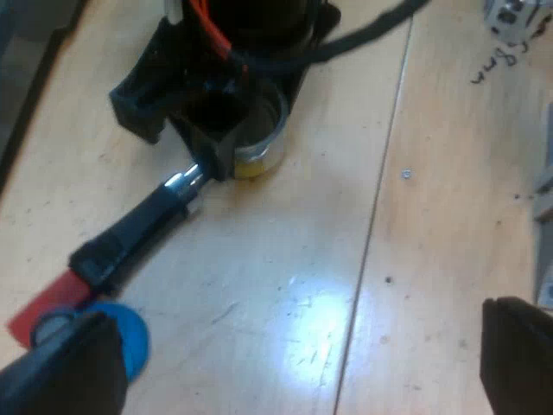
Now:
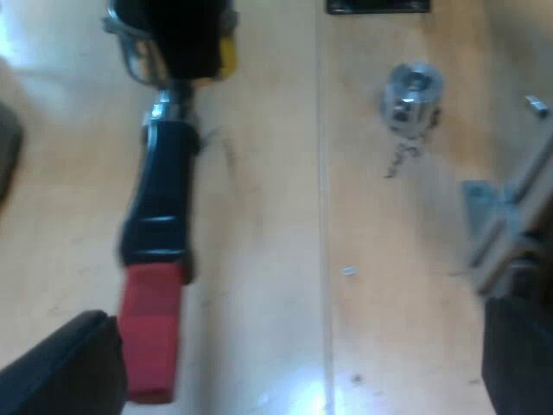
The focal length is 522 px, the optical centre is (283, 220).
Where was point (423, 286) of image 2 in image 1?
[482, 203]
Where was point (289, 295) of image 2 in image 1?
[340, 183]
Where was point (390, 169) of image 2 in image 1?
[480, 75]
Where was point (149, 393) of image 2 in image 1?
moved
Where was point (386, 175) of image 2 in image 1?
[474, 80]
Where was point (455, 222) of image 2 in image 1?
[535, 145]
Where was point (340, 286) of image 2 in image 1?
[395, 185]
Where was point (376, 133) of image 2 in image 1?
[474, 31]
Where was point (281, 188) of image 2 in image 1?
[356, 71]
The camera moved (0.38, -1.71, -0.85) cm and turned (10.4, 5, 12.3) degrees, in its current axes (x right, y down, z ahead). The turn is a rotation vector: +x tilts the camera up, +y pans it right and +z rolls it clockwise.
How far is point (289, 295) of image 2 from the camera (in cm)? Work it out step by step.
Same point in image 1: (340, 183)
Lens distortion: small
With the camera's turn undone = (340, 183) rotated by (-10.4, -5, -12.3) degrees = (296, 271)
Parallax in y = 271 - 295 = -24 px
Pixels from centre = 271 - 220 = 51 px
Depth = (focal length * move down - pixels from centre * move ahead) / parallax = (522 * (-1.71) - 51 * (-0.85)) / (-24) = (-892.62 - (-43.35)) / (-24) = -849.27 / (-24) = 35.4 cm
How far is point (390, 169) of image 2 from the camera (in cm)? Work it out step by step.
Same point in image 1: (480, 75)
Lens distortion: small
With the camera's turn undone = (480, 75) rotated by (-10.4, -5, -12.3) degrees = (400, 144)
Parallax in y = 144 - 169 = -25 px
Pixels from centre = 144 - 220 = -76 px
Depth = (focal length * move down - pixels from centre * move ahead) / parallax = (522 * (-1.71) - (-76) * (-0.85)) / (-25) = (-892.62 - 64.6) / (-25) = -957.22 / (-25) = 38.3 cm
